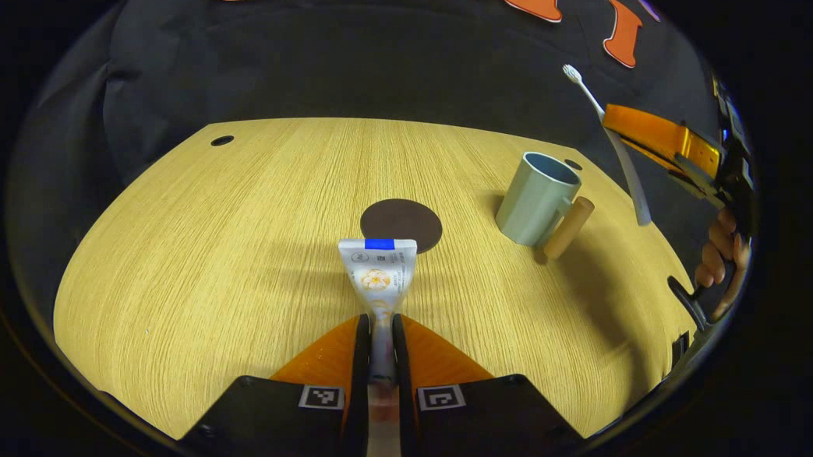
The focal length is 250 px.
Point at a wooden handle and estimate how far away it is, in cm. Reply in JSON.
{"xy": [582, 209], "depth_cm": 17.1}
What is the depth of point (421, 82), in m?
0.525
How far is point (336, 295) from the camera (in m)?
0.201
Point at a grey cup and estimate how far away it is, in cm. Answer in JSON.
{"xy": [544, 187], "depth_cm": 21.0}
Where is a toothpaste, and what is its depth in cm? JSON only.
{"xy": [377, 259], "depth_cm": 14.1}
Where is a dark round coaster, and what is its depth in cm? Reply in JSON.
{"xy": [398, 218], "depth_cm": 29.2}
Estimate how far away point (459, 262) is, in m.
0.240
